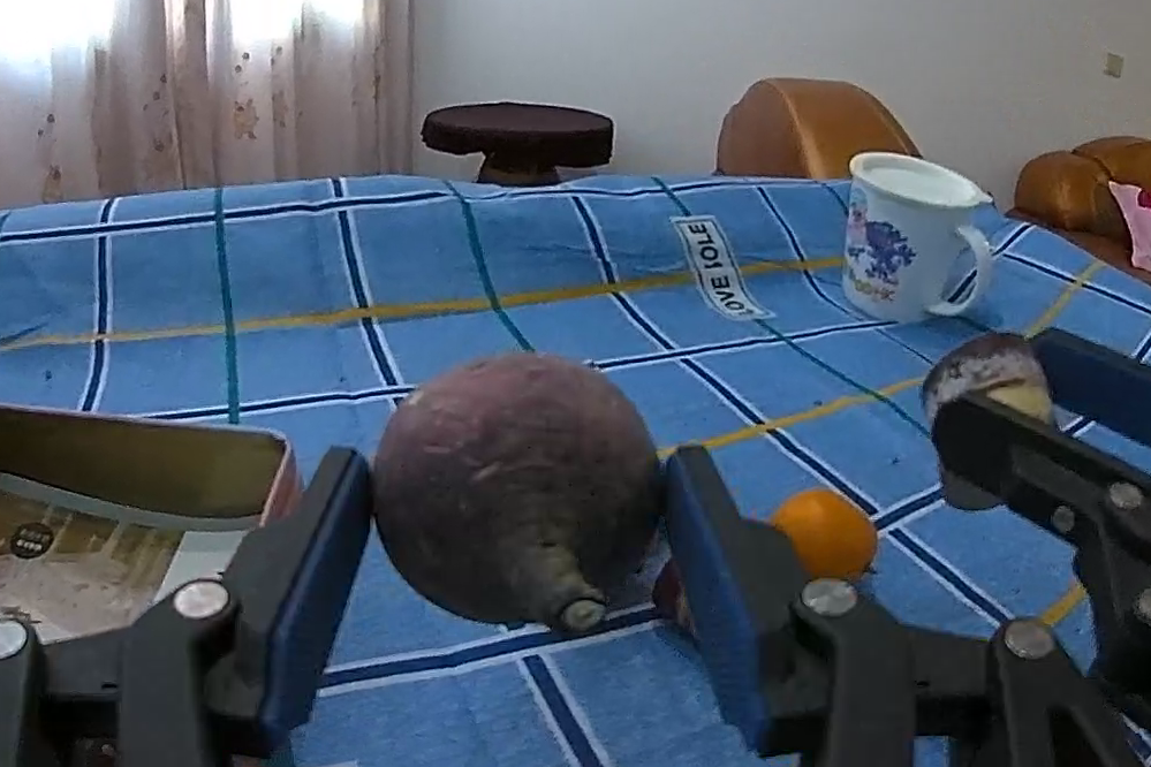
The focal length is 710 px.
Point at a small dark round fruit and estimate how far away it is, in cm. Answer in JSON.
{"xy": [520, 486], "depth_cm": 10.0}
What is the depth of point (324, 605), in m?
0.09
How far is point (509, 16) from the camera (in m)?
2.48
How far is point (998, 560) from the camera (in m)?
0.21
